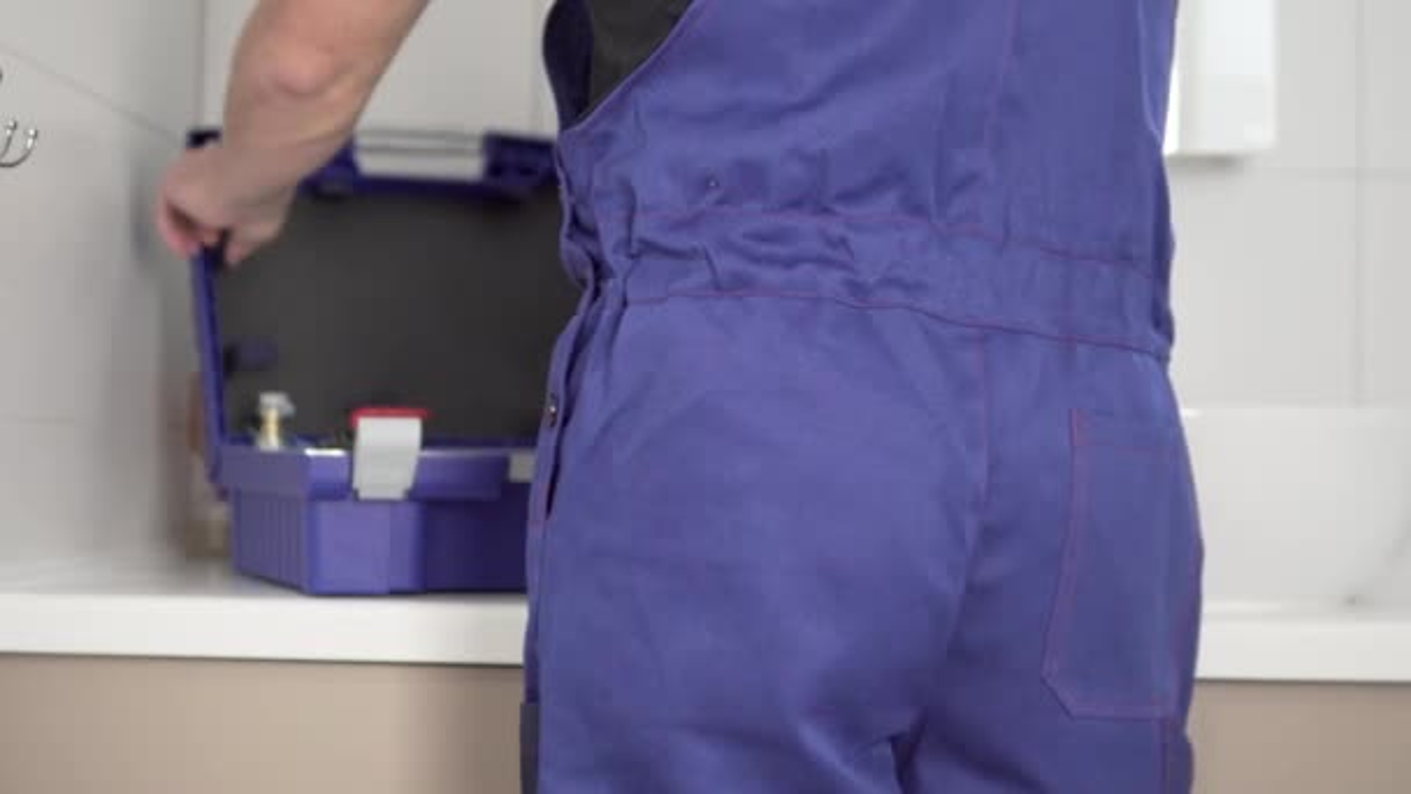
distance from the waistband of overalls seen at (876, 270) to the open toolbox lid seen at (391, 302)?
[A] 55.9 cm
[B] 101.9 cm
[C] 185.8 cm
B
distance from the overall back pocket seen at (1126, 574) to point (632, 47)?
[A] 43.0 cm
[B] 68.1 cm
A
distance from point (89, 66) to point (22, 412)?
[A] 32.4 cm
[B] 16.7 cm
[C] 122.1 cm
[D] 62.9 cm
A
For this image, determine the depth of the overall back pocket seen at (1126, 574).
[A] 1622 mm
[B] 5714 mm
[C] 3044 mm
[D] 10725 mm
A
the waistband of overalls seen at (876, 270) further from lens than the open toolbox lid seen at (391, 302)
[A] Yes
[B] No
B
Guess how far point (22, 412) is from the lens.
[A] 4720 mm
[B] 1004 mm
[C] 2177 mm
C
